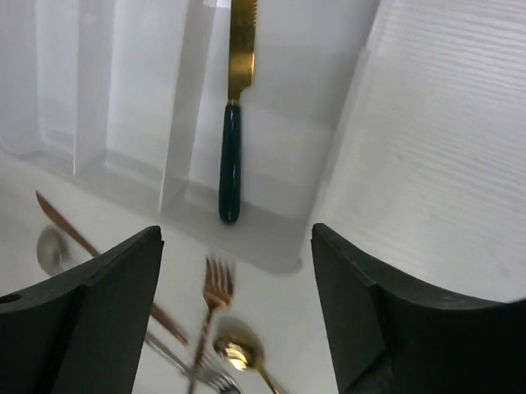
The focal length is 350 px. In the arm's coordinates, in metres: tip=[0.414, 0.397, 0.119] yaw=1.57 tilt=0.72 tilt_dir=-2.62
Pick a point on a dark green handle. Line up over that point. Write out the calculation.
Dark green handle: at (230, 173)
Going straight down, the gripper lands at: (294, 184)
Error right in the image ≈ -0.041 m
Error up in the image ≈ 0.007 m
Image right, in the arm's axes = (cos(yaw), sin(yaw)) = (cos(1.57), sin(1.57)) = (0.001, 1.000)
Image up, in the arm's axes = (-sin(yaw), cos(yaw)) = (-1.000, 0.001)
Move = error right * image right + error up * image up = -0.041 * (0.001, 1.000) + 0.007 * (-1.000, 0.001) = (-0.007, -0.041) m
Target = tip + move = (0.414, 0.397) + (-0.007, -0.041) = (0.407, 0.356) m
Distance to move = sqrt((-0.007)^2 + (-0.041)^2) = 0.042 m
Lined up before moving (within 0.02 m)? 0.042 >= 0.02, so no
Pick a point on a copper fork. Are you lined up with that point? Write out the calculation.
Copper fork: at (214, 292)
Going straight down, the gripper lands at: (294, 184)
Error right in the image ≈ -0.069 m
Error up in the image ≈ -0.102 m
Image right, in the arm's axes = (cos(yaw), sin(yaw)) = (cos(1.57), sin(1.57)) = (0.001, 1.000)
Image up, in the arm's axes = (-sin(yaw), cos(yaw)) = (-1.000, 0.001)
Move = error right * image right + error up * image up = -0.069 * (0.001, 1.000) + (-0.102) * (-1.000, 0.001) = (0.102, -0.069) m
Target = tip + move = (0.414, 0.397) + (0.102, -0.069) = (0.516, 0.328) m
Distance to move = sqrt(0.102^2 + (-0.069)^2) = 0.123 m
Lined up (within 0.02 m)? 0.123 >= 0.02, so no
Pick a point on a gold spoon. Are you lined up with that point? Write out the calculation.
Gold spoon: at (240, 351)
Going straight down, the gripper lands at: (294, 184)
Error right in the image ≈ -0.042 m
Error up in the image ≈ -0.145 m
Image right, in the arm's axes = (cos(yaw), sin(yaw)) = (cos(1.57), sin(1.57)) = (0.001, 1.000)
Image up, in the arm's axes = (-sin(yaw), cos(yaw)) = (-1.000, 0.001)
Move = error right * image right + error up * image up = -0.042 * (0.001, 1.000) + (-0.145) * (-1.000, 0.001) = (0.145, -0.042) m
Target = tip + move = (0.414, 0.397) + (0.145, -0.042) = (0.559, 0.355) m
Distance to move = sqrt(0.145^2 + (-0.042)^2) = 0.151 m
Lined up (within 0.02 m)? 0.151 >= 0.02, so no
